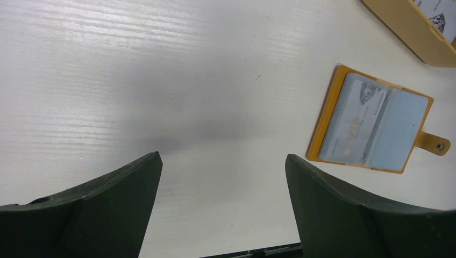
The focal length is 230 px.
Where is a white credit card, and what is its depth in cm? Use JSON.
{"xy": [350, 136], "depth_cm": 25.5}
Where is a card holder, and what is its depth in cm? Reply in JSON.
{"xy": [368, 134], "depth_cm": 26.2}
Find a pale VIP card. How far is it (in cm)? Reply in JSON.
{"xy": [442, 14], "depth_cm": 25.1}
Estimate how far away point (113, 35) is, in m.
0.17
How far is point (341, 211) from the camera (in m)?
0.07
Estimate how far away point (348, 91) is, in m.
0.23
